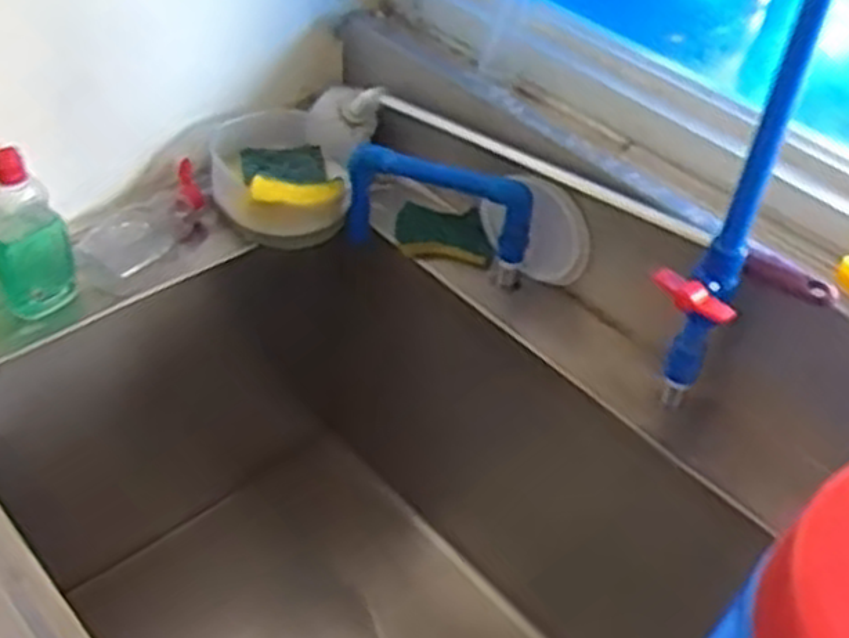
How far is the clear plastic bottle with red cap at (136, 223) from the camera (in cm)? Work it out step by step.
Edges: (85, 271), (200, 186)
Real size ~ 14.5 cm
Size in pixels = sqrt((200 - 85)**2 + (271 - 186)**2) = 143 px
Focal length ~ 990 px
Depth = focal length * real size / size in pixels = 990 * 14.5 / 143 = 100.4 cm
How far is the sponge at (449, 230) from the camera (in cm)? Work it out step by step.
Edges: (394, 232), (490, 245)
Real size ~ 10.2 cm
Size in pixels = sqrt((490 - 394)**2 + (245 - 232)**2) = 97 px
Depth = focal length * real size / size in pixels = 990 * 10.2 / 97 = 104.1 cm
